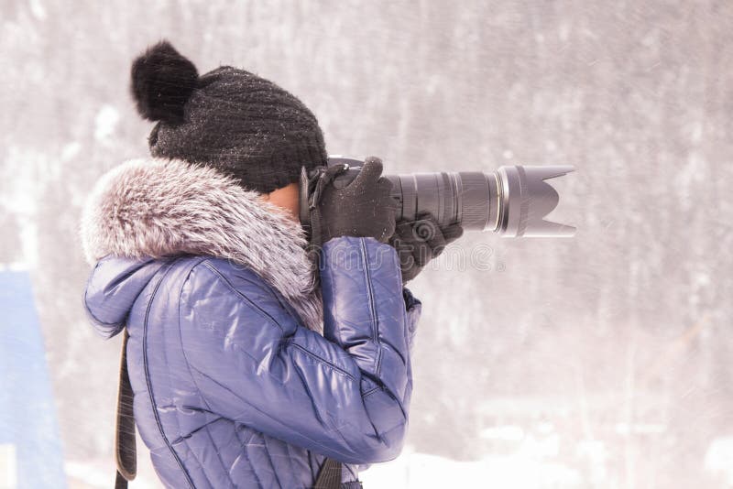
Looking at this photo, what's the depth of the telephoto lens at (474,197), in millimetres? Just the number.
1342

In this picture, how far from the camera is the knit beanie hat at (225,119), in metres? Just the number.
1.188

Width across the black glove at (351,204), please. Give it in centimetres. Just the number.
10.9

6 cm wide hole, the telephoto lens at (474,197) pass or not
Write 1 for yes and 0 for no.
0

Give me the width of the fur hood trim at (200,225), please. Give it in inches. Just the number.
4.2

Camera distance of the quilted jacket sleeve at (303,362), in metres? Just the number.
1.101

